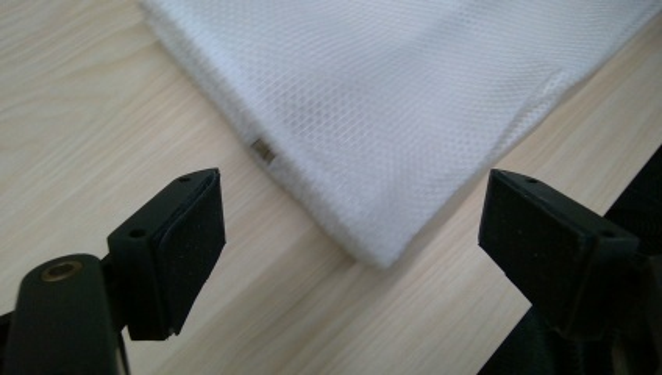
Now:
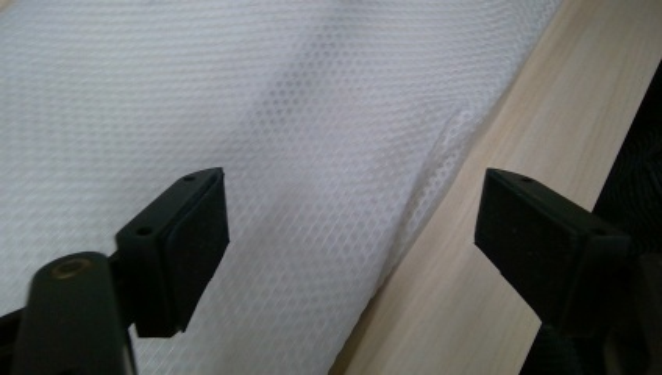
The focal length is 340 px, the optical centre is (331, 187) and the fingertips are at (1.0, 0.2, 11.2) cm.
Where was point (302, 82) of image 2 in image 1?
[445, 30]
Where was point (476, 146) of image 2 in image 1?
[563, 103]
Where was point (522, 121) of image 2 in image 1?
[601, 94]
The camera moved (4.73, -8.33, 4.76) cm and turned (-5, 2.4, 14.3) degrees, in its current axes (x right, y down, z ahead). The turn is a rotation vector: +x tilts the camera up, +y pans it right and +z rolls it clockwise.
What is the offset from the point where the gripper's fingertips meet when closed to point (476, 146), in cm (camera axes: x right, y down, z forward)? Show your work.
In image 1: (563, 103)
Lens distortion: small
Corrected for the turn = (563, 103) rotated by (5, -2.4, -14.3) degrees = (518, 20)
Parallax in y = 20 - 146 = -126 px
Pixels from centre = 20 - 187 = -167 px
Depth = (focal length * move down - pixels from centre * move ahead) / parallax = (340 * (-8.33) - (-167) * 4.76) / (-126) = (-2832.2 - (-794.92)) / (-126) = -2037.28 / (-126) = 16.2 cm
Right of the camera = (x - centre x) * depth / focal length = (476 - 331) * 16.2 / 340 = 6.9 cm
Down from the camera = (y - centre y) * depth / focal length = (146 - 187) * 16.2 / 340 = -2.0 cm
From the fingertips = (right, down, depth) - fingertips = (6.9, -2.0, 16.2) - (1.0, 0.2, 11.2) = (5.9, -2.2, 5.0) cm
Between the fingers? no
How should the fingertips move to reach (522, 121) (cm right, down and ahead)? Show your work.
In image 1: (601, 94)
Lens distortion: small
Corrected for the turn = (601, 94) rotated by (5, -2.4, -14.3) degrees = (553, 2)
Parallax in y = 2 - 121 = -119 px
Pixels from centre = 2 - 187 = -185 px
Depth = (focal length * move down - pixels from centre * move ahead) / parallax = (340 * (-8.33) - (-185) * 4.76) / (-119) = (-2832.2 - (-880.6)) / (-119) = -1951.6 / (-119) = 16.4 cm
Right of the camera = (x - centre x) * depth / focal length = (522 - 331) * 16.4 / 340 = 9.2 cm
Down from the camera = (y - centre y) * depth / focal length = (121 - 187) * 16.4 / 340 = -3.2 cm
From the fingertips = (right, down, depth) - fingertips = (9.2, -3.2, 16.4) - (1.0, 0.2, 11.2) = (8.2, -3.4, 5.2) cm
Between the fingers? no
